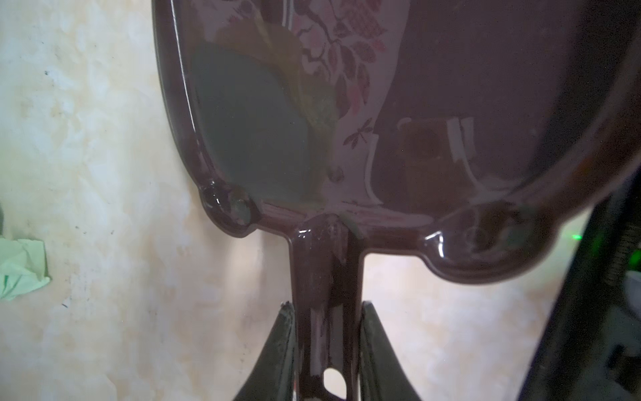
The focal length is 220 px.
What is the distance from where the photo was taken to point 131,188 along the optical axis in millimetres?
135

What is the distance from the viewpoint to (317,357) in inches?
3.09

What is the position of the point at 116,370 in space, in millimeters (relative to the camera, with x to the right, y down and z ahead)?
(-146, 118, 158)

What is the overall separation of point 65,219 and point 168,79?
115 mm

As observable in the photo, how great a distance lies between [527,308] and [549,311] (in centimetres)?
1.3

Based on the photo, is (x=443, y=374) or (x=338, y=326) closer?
(x=338, y=326)

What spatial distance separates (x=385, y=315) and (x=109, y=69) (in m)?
0.212

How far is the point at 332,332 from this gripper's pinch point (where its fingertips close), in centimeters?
1.6

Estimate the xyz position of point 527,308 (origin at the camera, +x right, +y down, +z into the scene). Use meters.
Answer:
(0.127, 0.069, 0.141)

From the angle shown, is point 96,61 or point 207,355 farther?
point 207,355

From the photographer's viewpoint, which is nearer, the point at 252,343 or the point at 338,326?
the point at 338,326

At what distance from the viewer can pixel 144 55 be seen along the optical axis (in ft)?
0.403

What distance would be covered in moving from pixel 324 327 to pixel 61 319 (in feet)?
0.645

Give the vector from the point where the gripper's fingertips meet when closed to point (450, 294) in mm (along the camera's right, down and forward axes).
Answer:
(80, 10, 46)

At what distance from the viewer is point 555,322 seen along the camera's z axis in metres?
0.140

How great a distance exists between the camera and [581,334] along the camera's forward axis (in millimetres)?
142

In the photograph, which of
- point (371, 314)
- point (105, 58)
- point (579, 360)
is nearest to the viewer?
point (371, 314)

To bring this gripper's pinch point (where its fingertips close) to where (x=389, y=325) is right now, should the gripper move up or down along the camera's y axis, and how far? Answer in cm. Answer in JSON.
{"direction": "down", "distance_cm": 3.1}

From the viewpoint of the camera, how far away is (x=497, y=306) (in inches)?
5.54

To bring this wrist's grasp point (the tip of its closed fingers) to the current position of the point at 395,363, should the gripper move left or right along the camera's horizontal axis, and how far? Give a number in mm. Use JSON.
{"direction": "right", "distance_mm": 19}

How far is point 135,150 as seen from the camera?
0.131 metres

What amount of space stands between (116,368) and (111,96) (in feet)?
0.561

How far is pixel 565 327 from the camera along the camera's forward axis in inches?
5.54

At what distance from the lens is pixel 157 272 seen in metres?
0.144

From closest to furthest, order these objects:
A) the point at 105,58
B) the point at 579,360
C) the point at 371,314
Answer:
the point at 371,314
the point at 105,58
the point at 579,360

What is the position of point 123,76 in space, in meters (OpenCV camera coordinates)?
(-0.113, -0.059, 0.125)

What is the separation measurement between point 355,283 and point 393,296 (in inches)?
2.93
